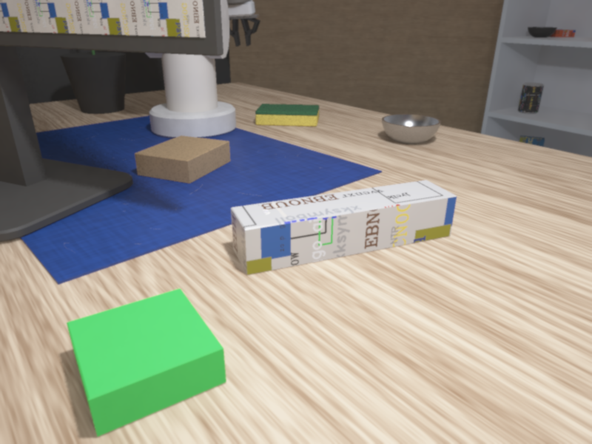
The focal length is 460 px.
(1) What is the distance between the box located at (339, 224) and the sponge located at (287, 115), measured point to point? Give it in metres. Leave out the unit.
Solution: 0.455
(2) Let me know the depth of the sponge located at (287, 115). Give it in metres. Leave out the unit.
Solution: 0.767
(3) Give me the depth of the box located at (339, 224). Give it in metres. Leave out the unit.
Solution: 0.352
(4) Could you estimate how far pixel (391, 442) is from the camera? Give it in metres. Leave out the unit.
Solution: 0.210
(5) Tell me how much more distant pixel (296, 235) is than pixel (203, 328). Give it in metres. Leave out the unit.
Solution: 0.096
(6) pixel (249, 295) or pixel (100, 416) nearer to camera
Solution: pixel (100, 416)
